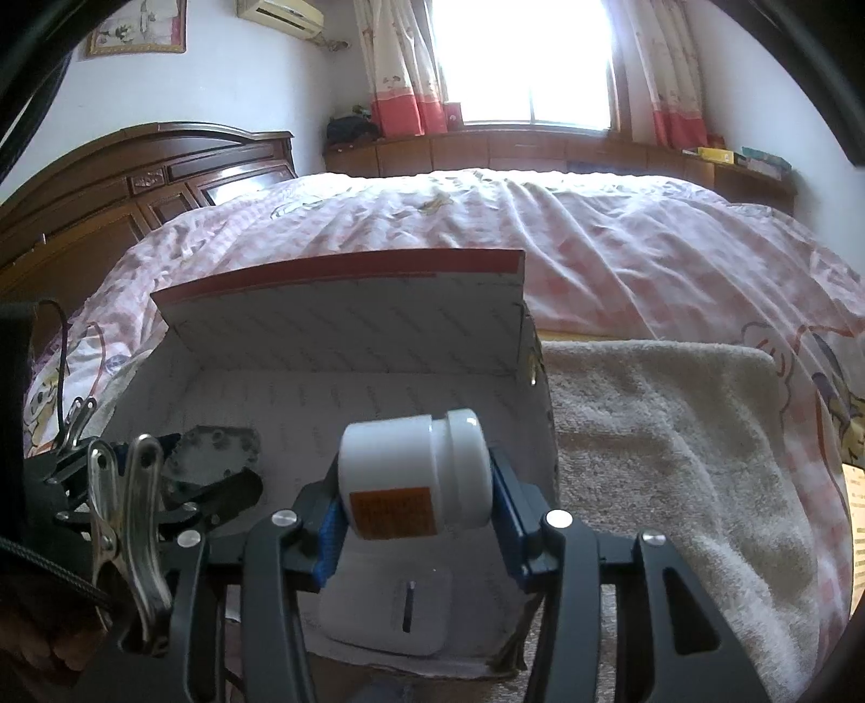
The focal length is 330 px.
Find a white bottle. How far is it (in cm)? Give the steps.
Position in the image: (416, 465)
Endpoints: (338, 487), (491, 466)
Size in the image = sqrt((491 - 338)^2 + (487 - 466)^2) = 154 px
Real size: about 4.3 cm
Depth = focal length * real size / size in the image = 330 * 4.3 / 154 = 9.2 cm
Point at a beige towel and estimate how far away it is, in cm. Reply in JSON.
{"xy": [676, 443], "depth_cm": 14.3}
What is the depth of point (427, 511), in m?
0.087
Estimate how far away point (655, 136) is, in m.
1.552
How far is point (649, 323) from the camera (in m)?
0.212
